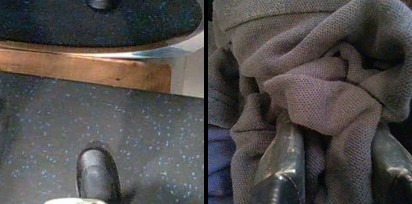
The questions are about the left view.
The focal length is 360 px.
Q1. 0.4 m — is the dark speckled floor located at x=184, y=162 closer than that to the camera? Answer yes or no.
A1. no

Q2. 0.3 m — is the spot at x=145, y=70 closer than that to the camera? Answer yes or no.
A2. no

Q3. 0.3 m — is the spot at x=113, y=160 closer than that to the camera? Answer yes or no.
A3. no

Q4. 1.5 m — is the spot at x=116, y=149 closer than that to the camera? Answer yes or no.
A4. yes

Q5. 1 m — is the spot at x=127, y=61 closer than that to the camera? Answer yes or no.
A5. yes

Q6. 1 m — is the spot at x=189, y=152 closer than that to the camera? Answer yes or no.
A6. yes

